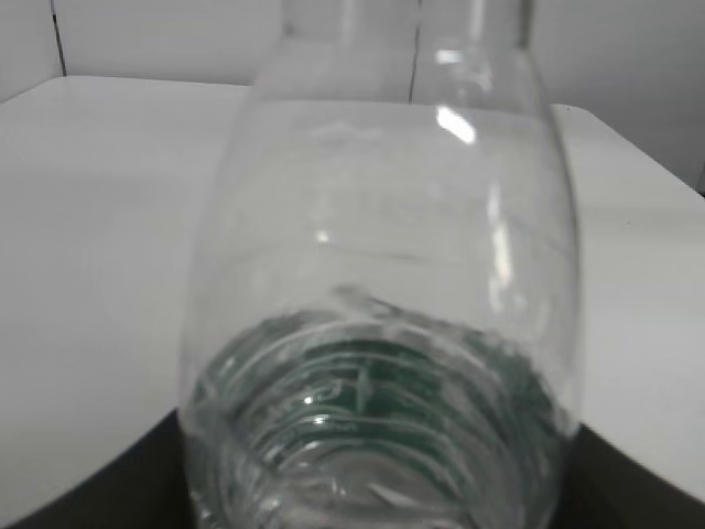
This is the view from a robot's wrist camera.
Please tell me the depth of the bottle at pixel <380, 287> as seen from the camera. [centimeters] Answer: 29.2 cm
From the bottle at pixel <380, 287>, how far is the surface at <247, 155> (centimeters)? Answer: 19.4 cm
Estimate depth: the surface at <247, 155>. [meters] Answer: 0.430 m
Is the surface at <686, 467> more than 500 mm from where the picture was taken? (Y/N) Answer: N
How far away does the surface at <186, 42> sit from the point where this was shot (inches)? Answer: 23.9 in
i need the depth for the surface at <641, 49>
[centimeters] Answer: 60.2 cm
